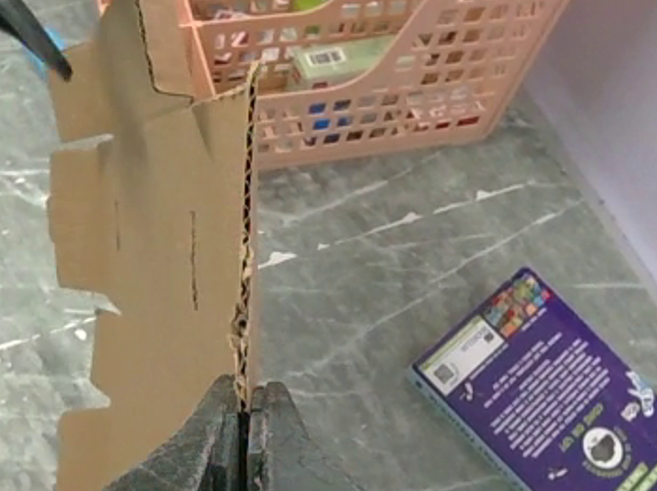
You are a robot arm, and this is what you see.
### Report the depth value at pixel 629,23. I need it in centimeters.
62.0 cm or so.

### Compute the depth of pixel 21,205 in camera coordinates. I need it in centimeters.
Maybe 56.8 cm.

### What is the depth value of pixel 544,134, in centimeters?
Its depth is about 70.9 cm.

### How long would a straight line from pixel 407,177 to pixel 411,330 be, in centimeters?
14.6 cm

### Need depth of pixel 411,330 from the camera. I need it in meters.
Its depth is about 0.577 m.

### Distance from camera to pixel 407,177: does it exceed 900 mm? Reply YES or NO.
NO

